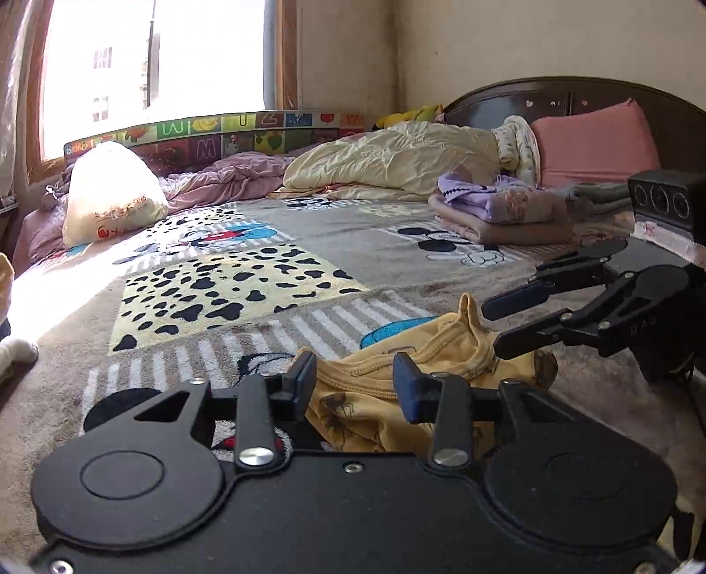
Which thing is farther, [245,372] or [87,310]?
[87,310]

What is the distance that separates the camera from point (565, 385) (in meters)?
0.216

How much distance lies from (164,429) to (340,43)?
7.105 feet

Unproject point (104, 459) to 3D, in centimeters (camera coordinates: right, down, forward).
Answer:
(-5.2, 3.6, 4.6)

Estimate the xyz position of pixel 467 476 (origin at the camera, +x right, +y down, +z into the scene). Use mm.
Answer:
(21, 37, 52)

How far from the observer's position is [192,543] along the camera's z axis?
0.034 m

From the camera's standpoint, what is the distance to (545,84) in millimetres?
1070

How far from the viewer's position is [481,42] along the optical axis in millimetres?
1293

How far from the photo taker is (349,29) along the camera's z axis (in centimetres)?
160.7

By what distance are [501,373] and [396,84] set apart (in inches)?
87.98

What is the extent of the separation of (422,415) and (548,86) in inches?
61.36

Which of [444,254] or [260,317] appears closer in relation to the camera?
[260,317]

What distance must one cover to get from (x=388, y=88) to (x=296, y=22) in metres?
0.761

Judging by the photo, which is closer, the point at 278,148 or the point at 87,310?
the point at 87,310

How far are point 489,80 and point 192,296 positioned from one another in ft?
5.575

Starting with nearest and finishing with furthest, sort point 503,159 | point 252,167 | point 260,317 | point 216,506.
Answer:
point 216,506 → point 260,317 → point 503,159 → point 252,167

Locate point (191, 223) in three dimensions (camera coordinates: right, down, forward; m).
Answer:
(-0.474, -0.177, 0.864)

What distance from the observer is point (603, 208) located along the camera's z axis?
53.9 centimetres

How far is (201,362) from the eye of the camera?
0.847 ft

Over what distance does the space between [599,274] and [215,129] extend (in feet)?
5.611

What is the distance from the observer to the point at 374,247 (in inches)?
21.94

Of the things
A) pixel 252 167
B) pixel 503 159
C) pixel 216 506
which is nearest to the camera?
pixel 216 506

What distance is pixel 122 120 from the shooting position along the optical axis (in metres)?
1.228
